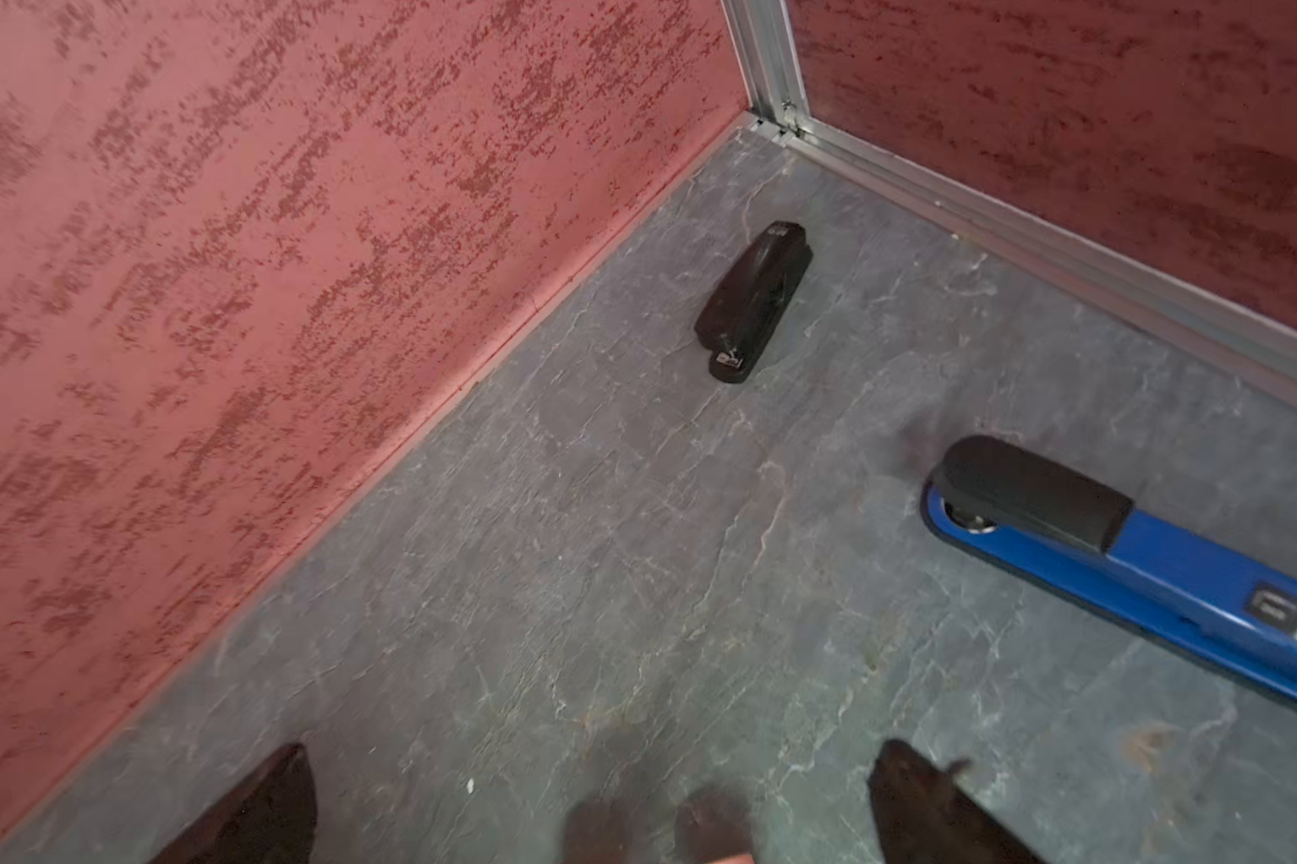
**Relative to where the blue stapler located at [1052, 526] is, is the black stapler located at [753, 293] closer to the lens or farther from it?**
farther

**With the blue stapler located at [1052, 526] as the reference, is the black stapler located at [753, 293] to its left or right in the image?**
left

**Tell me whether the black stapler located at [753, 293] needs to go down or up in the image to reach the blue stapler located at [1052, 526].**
down

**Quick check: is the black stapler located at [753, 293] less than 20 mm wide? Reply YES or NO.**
NO.

